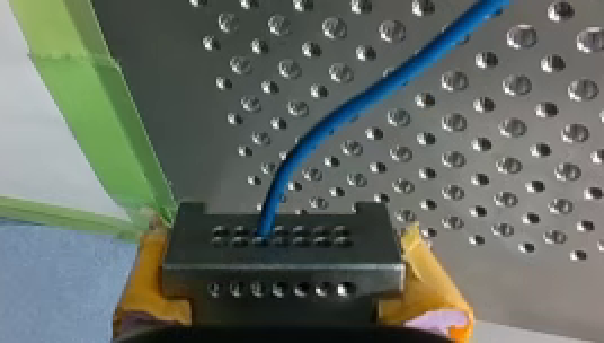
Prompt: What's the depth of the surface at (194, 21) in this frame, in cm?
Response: Depth: 25.3 cm.

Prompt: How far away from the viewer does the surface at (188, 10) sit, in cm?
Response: Maybe 25.0 cm.

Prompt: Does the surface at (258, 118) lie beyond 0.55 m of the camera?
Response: No

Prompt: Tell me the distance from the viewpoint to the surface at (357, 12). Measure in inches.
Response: Looks like 9.0 in.

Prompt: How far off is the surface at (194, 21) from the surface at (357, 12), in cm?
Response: Straight line: 6.4 cm.

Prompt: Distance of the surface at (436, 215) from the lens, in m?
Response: The surface at (436, 215) sits about 0.299 m away.

